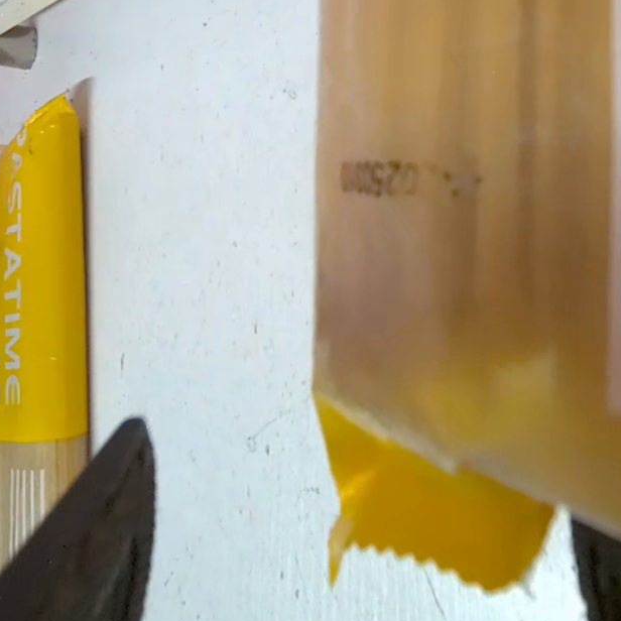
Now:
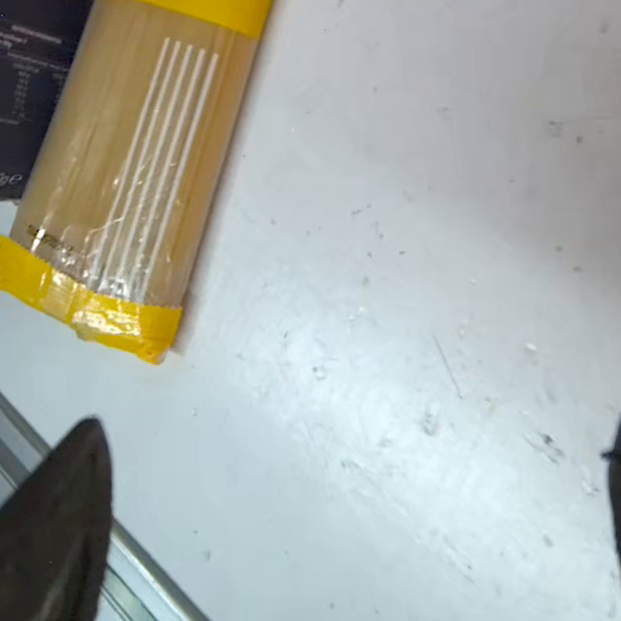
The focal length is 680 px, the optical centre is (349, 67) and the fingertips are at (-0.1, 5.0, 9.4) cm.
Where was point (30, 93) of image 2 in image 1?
out of view
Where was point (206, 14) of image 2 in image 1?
[28, 436]
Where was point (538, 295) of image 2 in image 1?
out of view
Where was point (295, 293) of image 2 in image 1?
out of view
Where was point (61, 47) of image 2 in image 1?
out of view
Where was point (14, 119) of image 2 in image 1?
out of view
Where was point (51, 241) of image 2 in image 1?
out of view
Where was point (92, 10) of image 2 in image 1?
out of view
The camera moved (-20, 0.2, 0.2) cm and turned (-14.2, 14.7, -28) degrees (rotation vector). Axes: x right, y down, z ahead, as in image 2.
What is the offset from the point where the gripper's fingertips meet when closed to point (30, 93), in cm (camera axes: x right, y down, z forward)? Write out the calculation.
In image 1: out of view, so can't triangulate
Depth ≈ 28.8 cm
Right of the camera = (x - centre x) × depth / focal length = (30 - 349) × 28.8 / 680 = -13.5 cm
Down from the camera = (y - centre y) × depth / focal length = (93 - 67) × 28.8 / 680 = 1.1 cm
Offset = (right, down, depth) - fingertips = (-13.5, 1.1, 28.8) - (-0.1, 5.0, 9.4) = (-13.4, -3.9, 19.4) cm
Between the fingers? no
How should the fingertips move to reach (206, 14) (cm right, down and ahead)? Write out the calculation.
In image 1: (28, 436)
Lens distortion: small
Corrected for the turn = (28, 436) rotated by (14.2, -14.7, 28) degrees = (-301, 42)
Parallax in x = -301 - 206 = -507 px
Pixels from centre = -301 - 349 = -650 px
Depth = (focal length × move right - pixels from centre × move ahead) / parallax = (680 × (-20) - (-650) × 0.2) / (-507) = (-13600 - (-130)) / (-507) = -13470 / (-507) = 26.6 cm
Right of the camera ≈ -5.6 cm
Down from the camera ≈ -1.9 cm
Offset = (right, down, depth) - fingertips = (-5.6, -1.9, 26.6) - (-0.1, 5.0, 9.4) = (-5.5, -6.9, 17.2) cm
Between the fingers? no
